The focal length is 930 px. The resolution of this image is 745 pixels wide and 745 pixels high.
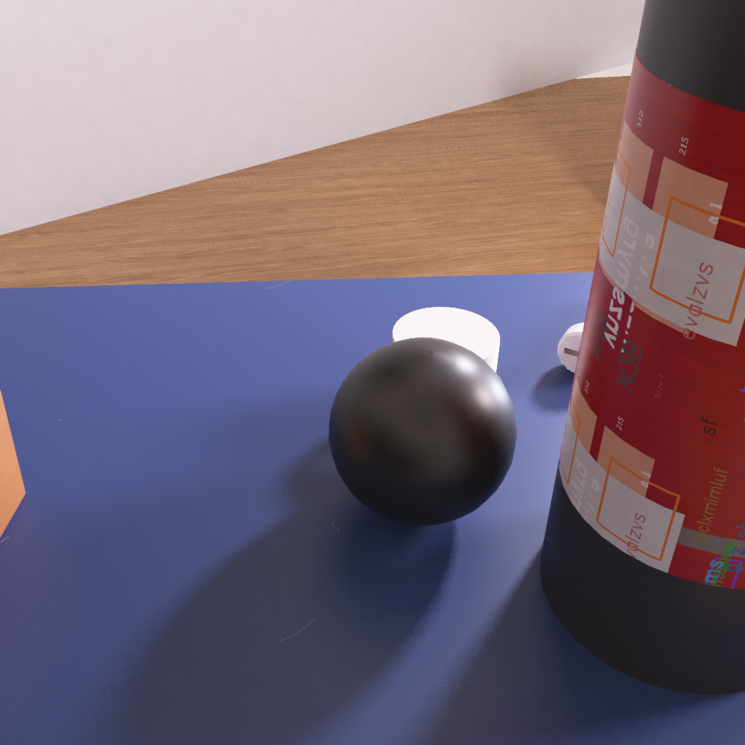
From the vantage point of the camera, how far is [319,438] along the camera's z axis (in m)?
0.324

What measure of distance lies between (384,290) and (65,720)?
0.231 metres

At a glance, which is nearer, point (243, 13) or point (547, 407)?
point (547, 407)

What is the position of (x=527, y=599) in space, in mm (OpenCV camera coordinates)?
(44, 65, 267)

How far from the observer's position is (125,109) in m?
3.593

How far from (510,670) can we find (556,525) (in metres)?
0.040

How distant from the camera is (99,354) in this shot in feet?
1.189

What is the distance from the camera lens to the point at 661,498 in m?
0.213

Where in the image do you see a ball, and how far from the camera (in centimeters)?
[422,431], 25.5 centimeters

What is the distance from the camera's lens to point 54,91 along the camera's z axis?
11.095 ft

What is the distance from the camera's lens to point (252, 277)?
129.66 inches

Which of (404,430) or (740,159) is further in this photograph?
(404,430)

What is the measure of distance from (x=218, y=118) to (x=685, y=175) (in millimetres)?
3905

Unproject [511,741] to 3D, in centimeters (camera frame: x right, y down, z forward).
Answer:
(3.4, 9.1, 23.0)

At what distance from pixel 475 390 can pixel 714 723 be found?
4.13 inches

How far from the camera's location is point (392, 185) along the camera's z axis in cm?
398.6

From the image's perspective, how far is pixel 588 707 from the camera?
238 mm

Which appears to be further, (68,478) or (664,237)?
(68,478)
